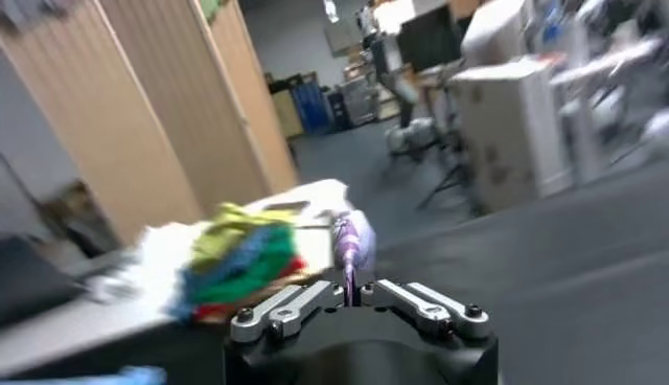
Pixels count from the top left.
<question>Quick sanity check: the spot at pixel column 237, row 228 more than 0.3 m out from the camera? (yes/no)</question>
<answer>Yes</answer>
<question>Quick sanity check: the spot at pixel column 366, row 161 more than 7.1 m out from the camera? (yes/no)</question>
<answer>No</answer>
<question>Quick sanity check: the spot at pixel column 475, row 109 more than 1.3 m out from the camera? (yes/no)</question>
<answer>Yes</answer>
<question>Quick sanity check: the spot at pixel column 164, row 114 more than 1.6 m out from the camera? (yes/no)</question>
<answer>Yes</answer>
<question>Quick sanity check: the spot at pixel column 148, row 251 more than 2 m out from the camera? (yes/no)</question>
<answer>No</answer>
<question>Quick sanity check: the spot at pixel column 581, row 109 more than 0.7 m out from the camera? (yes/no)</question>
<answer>Yes</answer>
